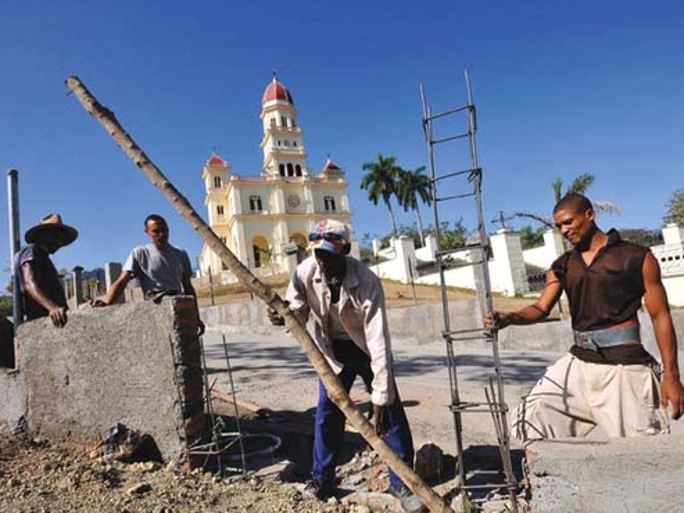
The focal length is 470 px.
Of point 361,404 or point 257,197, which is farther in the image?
point 257,197

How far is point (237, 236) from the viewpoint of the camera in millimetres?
43511

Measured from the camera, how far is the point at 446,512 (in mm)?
2180

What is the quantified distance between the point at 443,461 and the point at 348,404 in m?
1.31

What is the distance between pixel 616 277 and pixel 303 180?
4512 cm

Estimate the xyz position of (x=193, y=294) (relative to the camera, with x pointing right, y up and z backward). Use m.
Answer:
(-1.20, -0.31, -3.82)

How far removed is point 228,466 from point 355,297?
5.21 feet

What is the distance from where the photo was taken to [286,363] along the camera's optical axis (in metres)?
8.09

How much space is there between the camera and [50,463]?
327 cm

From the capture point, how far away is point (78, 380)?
3.59 metres

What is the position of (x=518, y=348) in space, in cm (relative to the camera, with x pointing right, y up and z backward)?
(368, -193, -996)

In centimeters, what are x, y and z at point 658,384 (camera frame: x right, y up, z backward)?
(151, -61, -229)

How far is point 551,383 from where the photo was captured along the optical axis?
2.49 m

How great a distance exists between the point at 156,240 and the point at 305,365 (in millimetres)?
4338

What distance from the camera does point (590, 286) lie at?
2.42 meters

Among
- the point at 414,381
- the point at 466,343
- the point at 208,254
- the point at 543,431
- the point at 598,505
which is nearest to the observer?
the point at 598,505

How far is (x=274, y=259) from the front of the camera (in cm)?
4187

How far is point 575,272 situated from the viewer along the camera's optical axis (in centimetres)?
252

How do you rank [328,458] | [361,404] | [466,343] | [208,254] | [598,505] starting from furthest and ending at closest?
[208,254] > [466,343] > [361,404] > [328,458] > [598,505]

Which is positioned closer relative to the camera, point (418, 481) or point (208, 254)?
point (418, 481)

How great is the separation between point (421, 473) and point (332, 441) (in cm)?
67

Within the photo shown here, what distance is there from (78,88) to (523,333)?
9317 mm
